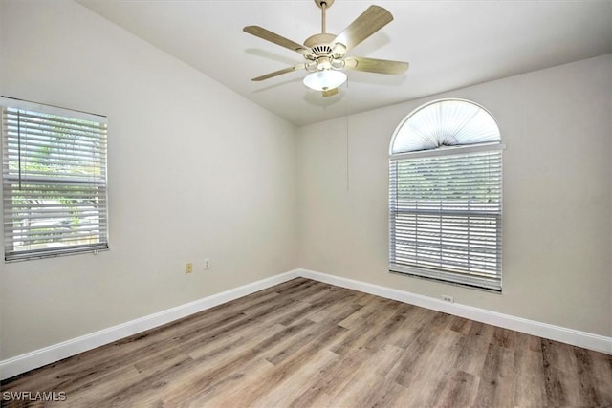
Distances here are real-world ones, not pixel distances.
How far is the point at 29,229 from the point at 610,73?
16.0 ft

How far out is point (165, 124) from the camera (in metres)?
2.96

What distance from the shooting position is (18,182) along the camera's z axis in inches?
83.1

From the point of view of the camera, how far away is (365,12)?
53.9 inches

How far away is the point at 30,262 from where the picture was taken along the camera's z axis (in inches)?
85.4

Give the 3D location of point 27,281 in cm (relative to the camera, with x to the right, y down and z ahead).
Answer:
(-217, 60, 216)

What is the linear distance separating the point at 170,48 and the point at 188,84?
0.38m

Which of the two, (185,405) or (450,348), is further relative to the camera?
(450,348)

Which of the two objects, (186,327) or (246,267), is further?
(246,267)

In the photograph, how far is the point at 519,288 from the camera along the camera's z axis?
273cm

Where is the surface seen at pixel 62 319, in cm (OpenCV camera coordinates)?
(-204, 97, 232)

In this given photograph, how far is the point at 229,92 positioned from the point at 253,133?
609 mm

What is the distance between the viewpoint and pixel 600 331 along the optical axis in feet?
7.75

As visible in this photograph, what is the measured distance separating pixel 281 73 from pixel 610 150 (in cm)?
277

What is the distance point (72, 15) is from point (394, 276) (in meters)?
4.21

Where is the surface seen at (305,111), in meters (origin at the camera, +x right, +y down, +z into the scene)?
(-0.01, -1.32, 3.94)

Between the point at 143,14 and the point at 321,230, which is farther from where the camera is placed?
the point at 321,230

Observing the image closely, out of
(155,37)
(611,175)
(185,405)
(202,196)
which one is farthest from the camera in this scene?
(202,196)

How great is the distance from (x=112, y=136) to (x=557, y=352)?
4400 mm

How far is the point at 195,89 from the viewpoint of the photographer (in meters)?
3.20

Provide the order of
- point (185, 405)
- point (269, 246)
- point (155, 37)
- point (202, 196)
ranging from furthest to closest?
1. point (269, 246)
2. point (202, 196)
3. point (155, 37)
4. point (185, 405)

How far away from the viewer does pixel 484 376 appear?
6.75 ft

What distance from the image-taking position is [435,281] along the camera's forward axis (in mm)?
3246
